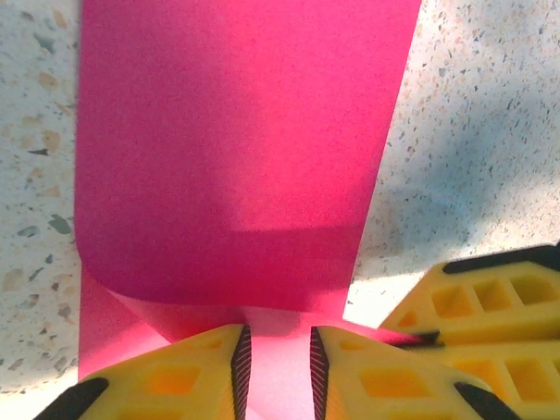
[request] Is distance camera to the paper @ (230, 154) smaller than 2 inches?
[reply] no
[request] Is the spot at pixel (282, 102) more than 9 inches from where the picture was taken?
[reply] no
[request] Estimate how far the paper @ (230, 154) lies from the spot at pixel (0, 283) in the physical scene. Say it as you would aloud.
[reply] two inches
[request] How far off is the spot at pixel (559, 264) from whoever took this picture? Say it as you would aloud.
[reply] four inches
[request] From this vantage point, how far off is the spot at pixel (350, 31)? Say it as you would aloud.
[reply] four inches
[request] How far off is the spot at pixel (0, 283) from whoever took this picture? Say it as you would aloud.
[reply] three inches
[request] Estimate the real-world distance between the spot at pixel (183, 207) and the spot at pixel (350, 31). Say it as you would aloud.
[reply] three inches
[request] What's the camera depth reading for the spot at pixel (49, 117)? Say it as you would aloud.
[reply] three inches
